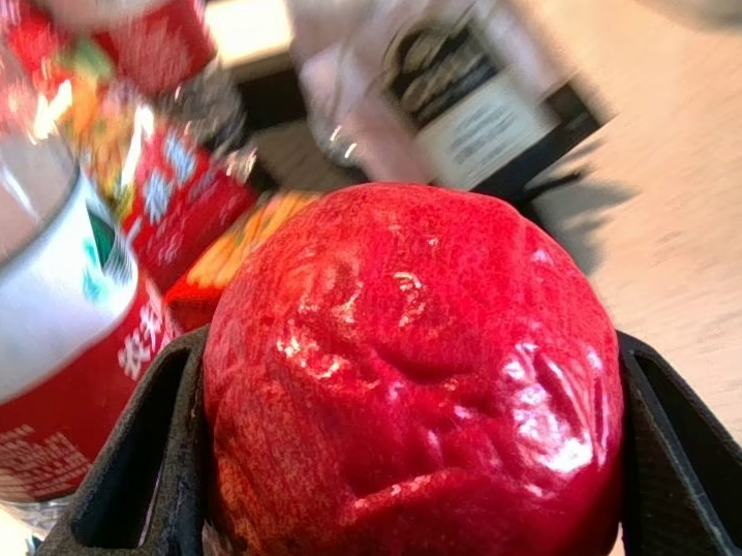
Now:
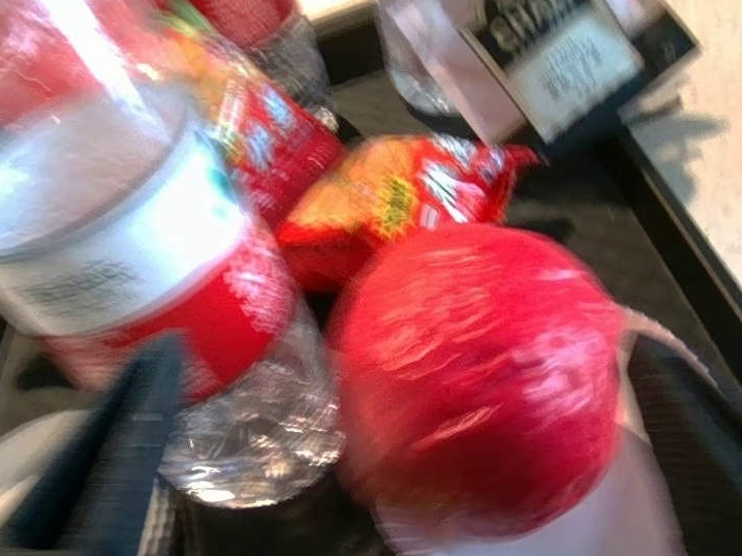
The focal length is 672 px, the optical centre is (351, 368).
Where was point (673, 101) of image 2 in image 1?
[576, 169]
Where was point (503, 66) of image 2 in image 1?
[411, 123]
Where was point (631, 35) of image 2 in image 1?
[537, 103]
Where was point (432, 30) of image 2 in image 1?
[343, 80]
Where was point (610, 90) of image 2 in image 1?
[513, 154]
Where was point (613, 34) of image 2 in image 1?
[519, 101]
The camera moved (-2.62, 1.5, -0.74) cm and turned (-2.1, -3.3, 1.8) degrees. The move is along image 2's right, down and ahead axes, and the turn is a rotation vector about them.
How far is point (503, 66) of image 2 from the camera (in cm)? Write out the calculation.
Same point in image 1: (411, 123)
Lens distortion: small
Corrected for the turn = (411, 123) rotated by (2.1, 3.3, -1.8) degrees = (443, 91)
Shift in x = 443 − 503 = -60 px
Pixels from centre = 443 − 351 = 92 px
Depth = (focal length × move right − pixels from centre × move ahead) ÷ shift = (672 × (-2.62) − 92 × (-0.74)) ÷ (-60) = (-1760.64 − (-68.08)) ÷ (-60) = -1692.56 ÷ (-60) = 28.2 cm
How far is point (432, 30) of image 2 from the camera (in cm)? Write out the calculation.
Same point in image 1: (343, 80)
Lens distortion: small
Corrected for the turn = (343, 80) rotated by (2.1, 3.3, -1.8) degrees = (372, 50)
Shift in x = 372 − 432 = -60 px
Pixels from centre = 372 − 351 = 21 px
Depth = (focal length × move right − pixels from centre × move ahead) ÷ shift = (672 × (-2.62) − 21 × (-0.74)) ÷ (-60) = (-1760.64 − (-15.54)) ÷ (-60) = -1745.1 ÷ (-60) = 29.1 cm
